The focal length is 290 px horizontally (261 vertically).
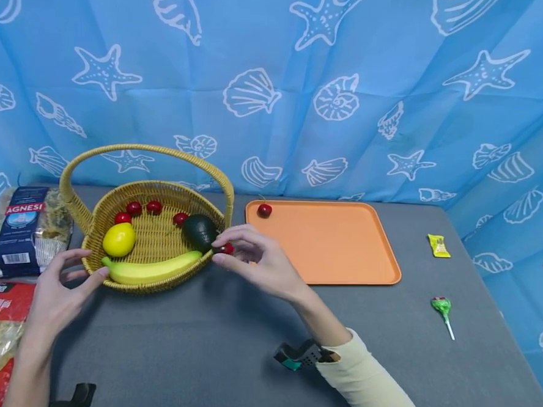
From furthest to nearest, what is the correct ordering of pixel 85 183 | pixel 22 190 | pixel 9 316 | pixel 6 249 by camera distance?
pixel 85 183, pixel 22 190, pixel 6 249, pixel 9 316

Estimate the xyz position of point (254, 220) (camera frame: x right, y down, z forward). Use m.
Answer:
(-0.040, 0.044, 0.659)

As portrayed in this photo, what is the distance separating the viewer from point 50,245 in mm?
495

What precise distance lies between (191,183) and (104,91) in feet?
0.937

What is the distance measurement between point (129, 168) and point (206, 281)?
317 mm

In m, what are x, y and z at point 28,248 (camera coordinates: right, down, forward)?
(-0.436, 0.091, 0.472)

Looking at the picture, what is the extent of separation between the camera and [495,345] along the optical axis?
551 mm

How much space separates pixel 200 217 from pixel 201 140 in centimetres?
16.9

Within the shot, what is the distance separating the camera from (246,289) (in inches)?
21.51

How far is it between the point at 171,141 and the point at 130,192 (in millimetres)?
152

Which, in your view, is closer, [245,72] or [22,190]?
[245,72]

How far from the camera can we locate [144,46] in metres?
0.402

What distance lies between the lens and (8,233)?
47.6cm

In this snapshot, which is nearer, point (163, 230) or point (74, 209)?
point (74, 209)

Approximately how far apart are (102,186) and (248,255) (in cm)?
46.0

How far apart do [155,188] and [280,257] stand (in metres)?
0.347

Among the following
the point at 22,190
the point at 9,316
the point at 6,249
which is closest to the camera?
the point at 9,316

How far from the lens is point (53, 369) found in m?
0.413

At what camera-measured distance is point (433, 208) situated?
76.4 centimetres

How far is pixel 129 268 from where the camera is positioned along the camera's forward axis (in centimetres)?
47.6

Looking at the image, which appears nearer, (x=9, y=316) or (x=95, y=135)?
(x=9, y=316)

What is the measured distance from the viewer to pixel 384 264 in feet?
2.025

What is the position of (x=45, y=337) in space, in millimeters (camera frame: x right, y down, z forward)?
(-289, 192, 338)
